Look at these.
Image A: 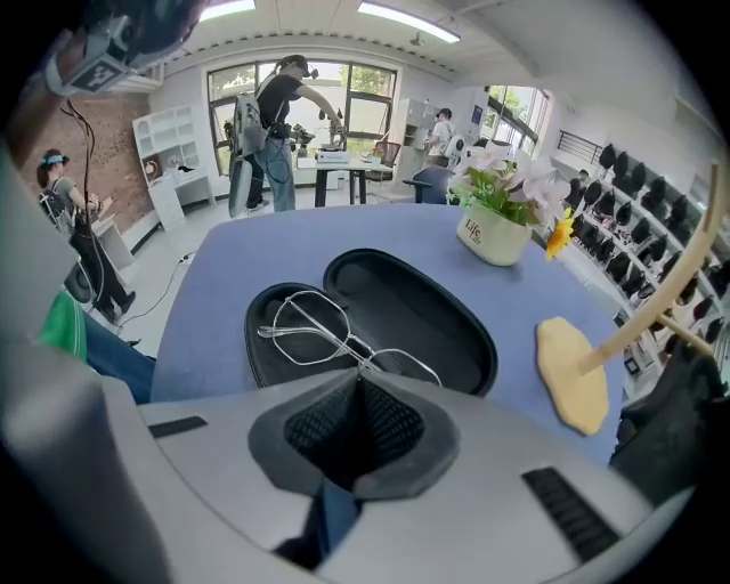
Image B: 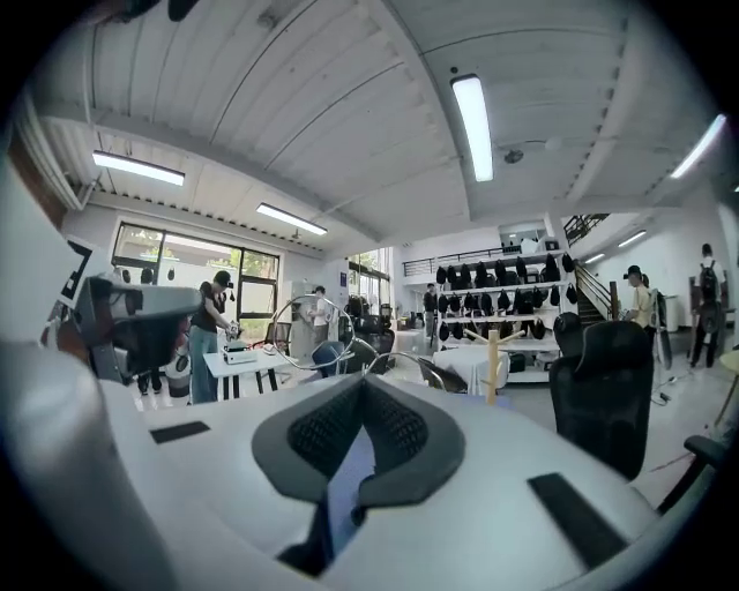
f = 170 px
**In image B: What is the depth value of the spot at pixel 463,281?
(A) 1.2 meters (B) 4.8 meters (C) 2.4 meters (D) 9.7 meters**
(C) 2.4 meters

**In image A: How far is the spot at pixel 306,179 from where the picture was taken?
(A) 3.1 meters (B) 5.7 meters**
(A) 3.1 meters

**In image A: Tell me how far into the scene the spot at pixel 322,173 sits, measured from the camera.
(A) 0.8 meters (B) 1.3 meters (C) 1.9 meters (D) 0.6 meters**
(B) 1.3 meters

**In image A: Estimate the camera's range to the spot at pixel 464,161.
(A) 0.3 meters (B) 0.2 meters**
(B) 0.2 meters

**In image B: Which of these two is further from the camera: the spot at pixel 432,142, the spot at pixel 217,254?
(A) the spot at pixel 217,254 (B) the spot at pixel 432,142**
(A) the spot at pixel 217,254

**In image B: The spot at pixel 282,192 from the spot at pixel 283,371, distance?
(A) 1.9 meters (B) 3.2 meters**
(B) 3.2 meters

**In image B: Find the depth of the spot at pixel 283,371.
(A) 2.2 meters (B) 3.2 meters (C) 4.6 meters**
(B) 3.2 meters

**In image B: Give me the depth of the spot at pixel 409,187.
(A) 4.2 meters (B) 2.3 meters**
(B) 2.3 meters

